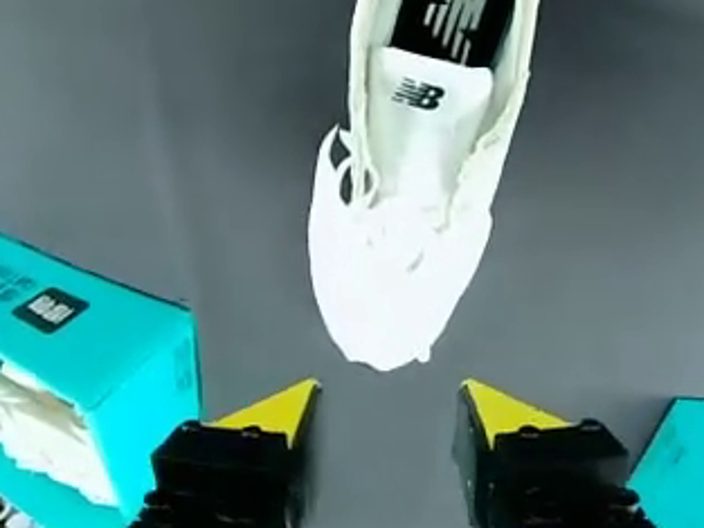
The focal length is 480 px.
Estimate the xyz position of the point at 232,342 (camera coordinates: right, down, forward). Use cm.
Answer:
(-9.9, 6.7, 38.5)

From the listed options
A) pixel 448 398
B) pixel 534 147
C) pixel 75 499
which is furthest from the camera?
pixel 75 499

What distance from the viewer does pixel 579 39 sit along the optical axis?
239mm

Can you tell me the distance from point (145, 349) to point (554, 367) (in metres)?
0.30

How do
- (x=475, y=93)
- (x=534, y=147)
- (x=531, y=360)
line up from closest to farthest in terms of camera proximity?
(x=475, y=93), (x=534, y=147), (x=531, y=360)

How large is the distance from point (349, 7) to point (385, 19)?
0.239 feet

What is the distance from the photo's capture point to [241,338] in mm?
381

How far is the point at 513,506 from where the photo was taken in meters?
0.07

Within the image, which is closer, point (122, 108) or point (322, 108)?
point (322, 108)

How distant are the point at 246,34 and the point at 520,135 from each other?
19.4 centimetres

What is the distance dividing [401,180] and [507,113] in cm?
5.4

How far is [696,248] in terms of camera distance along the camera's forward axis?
0.27 meters

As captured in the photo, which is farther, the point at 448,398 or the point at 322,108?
the point at 448,398

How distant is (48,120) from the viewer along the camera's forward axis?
359 mm

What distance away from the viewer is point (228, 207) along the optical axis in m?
0.34

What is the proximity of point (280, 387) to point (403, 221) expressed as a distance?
9.26 inches

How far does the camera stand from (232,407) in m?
0.41

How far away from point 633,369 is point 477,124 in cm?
24.3

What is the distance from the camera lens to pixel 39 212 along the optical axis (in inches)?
15.78

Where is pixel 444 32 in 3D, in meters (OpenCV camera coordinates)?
(0.047, -0.120, 0.223)

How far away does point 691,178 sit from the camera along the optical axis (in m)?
0.25

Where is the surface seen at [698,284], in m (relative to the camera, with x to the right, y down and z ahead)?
(0.244, 0.022, 0.274)

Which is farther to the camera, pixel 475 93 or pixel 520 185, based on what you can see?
pixel 520 185
